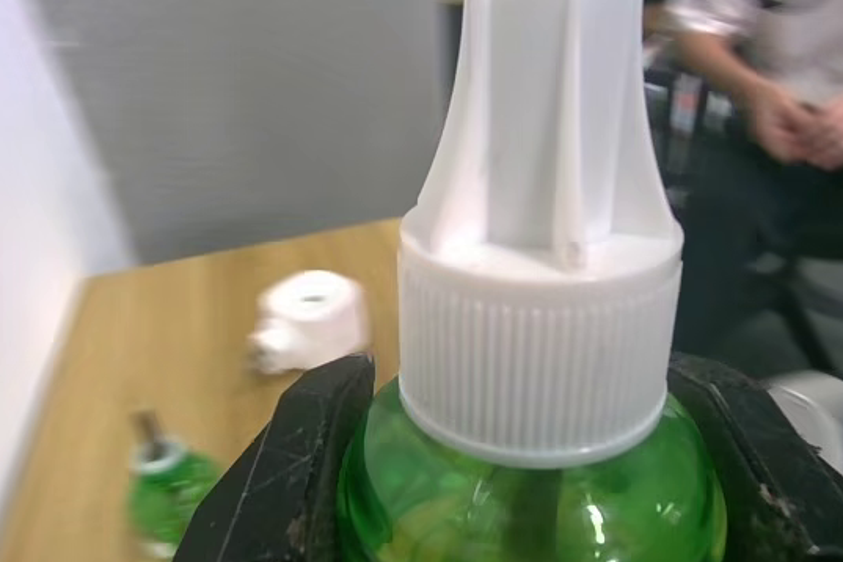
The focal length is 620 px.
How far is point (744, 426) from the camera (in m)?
0.069
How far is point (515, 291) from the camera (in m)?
0.055
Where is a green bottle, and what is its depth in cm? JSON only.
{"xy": [478, 498], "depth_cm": 6.1}
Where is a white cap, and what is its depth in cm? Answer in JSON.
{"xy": [540, 266], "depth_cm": 5.6}
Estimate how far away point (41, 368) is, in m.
0.408
